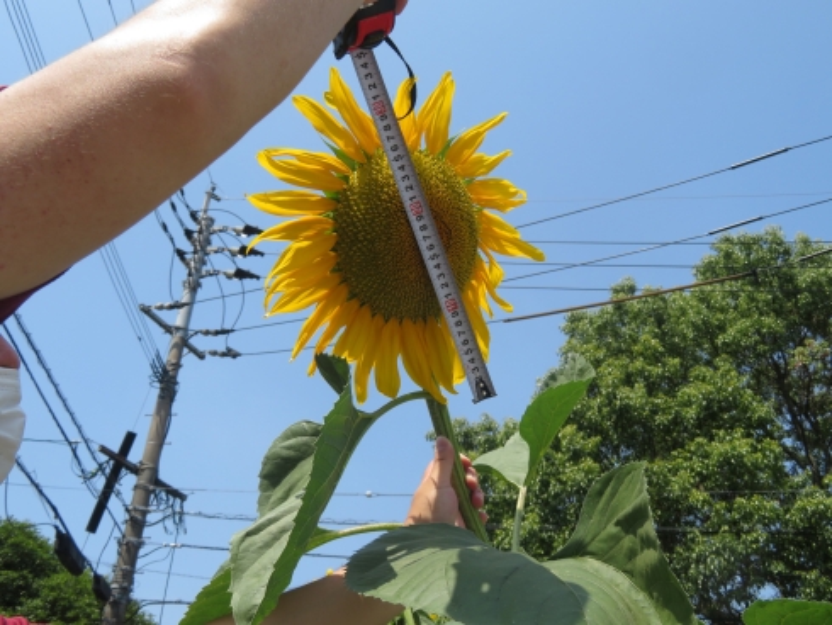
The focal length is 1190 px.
depth of pixel x=82, y=214:
27 inches
depth of the sunflower head at x=381, y=238:
47 inches
camera-to-tape measure blade at x=421, y=223 distance:
46 inches
